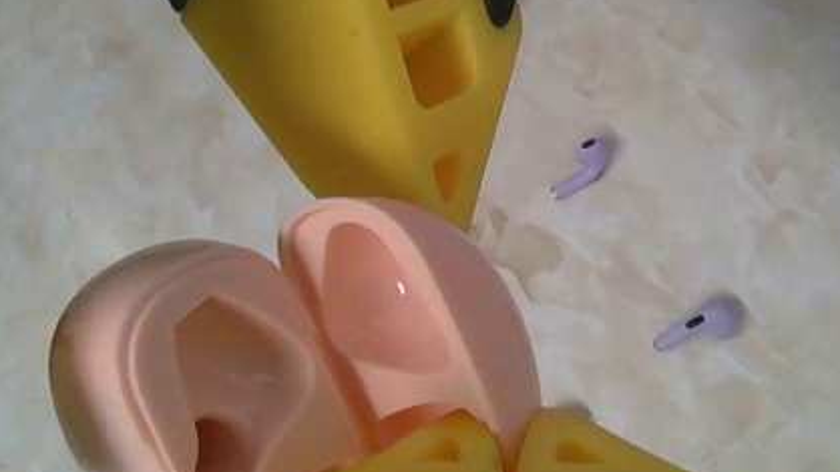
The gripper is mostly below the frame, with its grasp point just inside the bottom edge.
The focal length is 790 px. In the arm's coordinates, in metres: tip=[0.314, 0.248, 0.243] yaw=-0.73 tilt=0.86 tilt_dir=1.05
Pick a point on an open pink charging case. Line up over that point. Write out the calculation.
Open pink charging case: pixel (228, 370)
Going straight down, the gripper lands at: (648, 468)
Gap right in the picture ≈ -0.026 m
Gap up in the picture ≈ 0.009 m
Picture right, in the arm's axes = (cos(yaw), sin(yaw)) = (cos(-0.73), sin(-0.73)) = (0.745, -0.667)
Picture up, in the arm's axes = (-sin(yaw), cos(yaw)) = (0.667, 0.745)
Move = gap right * picture right + gap up * picture up = -0.026 * (0.745, -0.667) + 0.009 * (0.667, 0.745) = (-0.013, 0.024) m
Goal = tip + move = (0.314, 0.248) + (-0.013, 0.024) = (0.301, 0.272) m
Length of the move = sqrt((-0.013)^2 + 0.024^2) = 0.027 m
Already lined up (within 0.02 m)? 0.027 >= 0.02, so no
